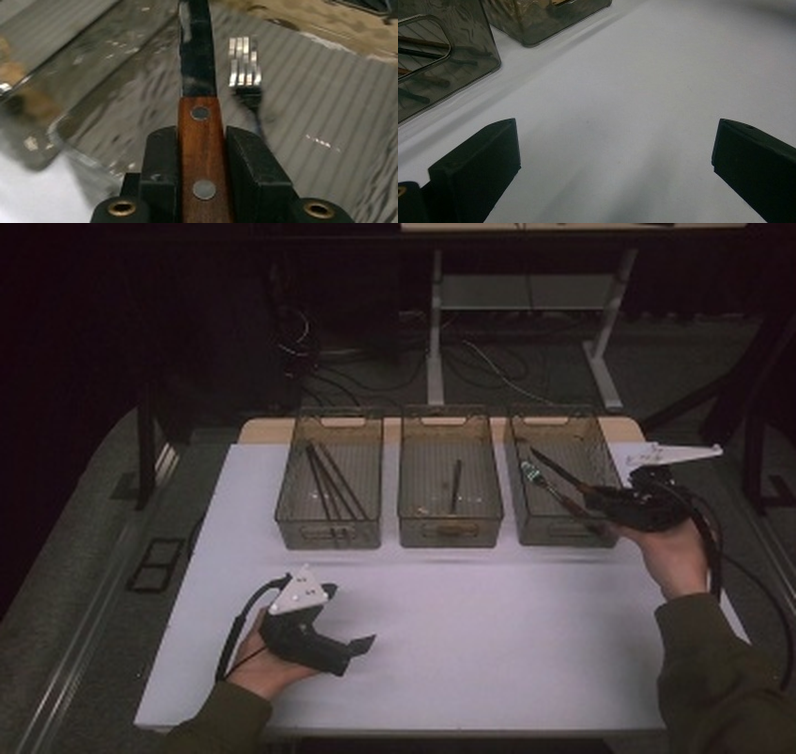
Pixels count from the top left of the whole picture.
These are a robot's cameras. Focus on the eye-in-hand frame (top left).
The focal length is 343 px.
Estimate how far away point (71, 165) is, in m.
0.177
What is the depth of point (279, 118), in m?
0.260
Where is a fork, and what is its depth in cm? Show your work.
Position in the image: (244, 65)
Edge pixels: (232, 89), (260, 88)
Size in the image = √((260 - 232)² + (89 - 88)²) = 28 px
Actual size ≈ 2.3 cm
Depth = focal length · actual size / size in the image = 343 · 2.3 / 28 = 28.2 cm
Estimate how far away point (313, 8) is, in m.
0.312
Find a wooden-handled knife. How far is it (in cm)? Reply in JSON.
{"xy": [199, 135], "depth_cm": 9.6}
